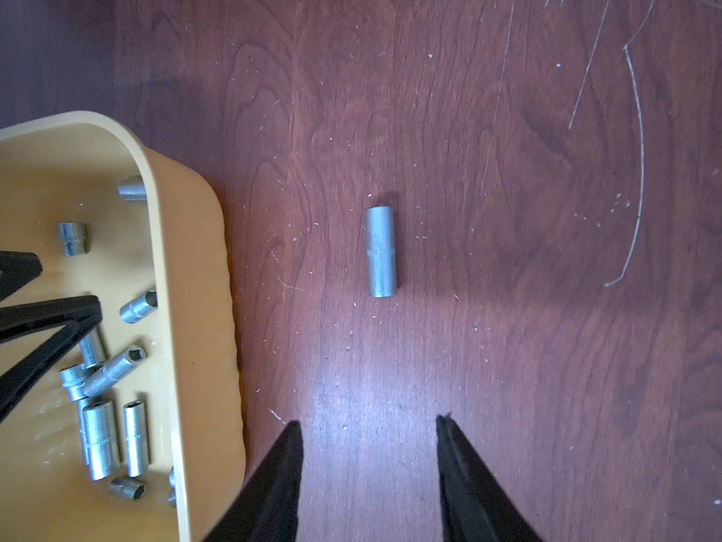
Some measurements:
Query: The surface at (360, 412) or the surface at (525, 334): which one is nearer the camera?
Result: surface at (525, 334)
Query: The long grey steel socket at (380, 251) to the surface at (447, 380), how far? (Unit: millimeters)
Result: 80
Query: How far back from the lens is the long grey steel socket at (380, 251)? (Unit: millimeters)
Result: 168
Query: please estimate depth for the surface at (432, 418)
(Unit: millimeters)
Result: 178
Query: At what distance from the camera does the surface at (256, 479) appear? (Unit: millimeters)
Result: 73
Query: Where along the depth axis is the surface at (415, 450), counting from the camera? (Unit: millimeters)
Result: 182
Query: Tell me the distance between the camera and the surface at (447, 380). (Unit: millimeters)
Result: 175
Query: How much distance separates the camera from the surface at (680, 97)? (Unit: millimeters)
Result: 139
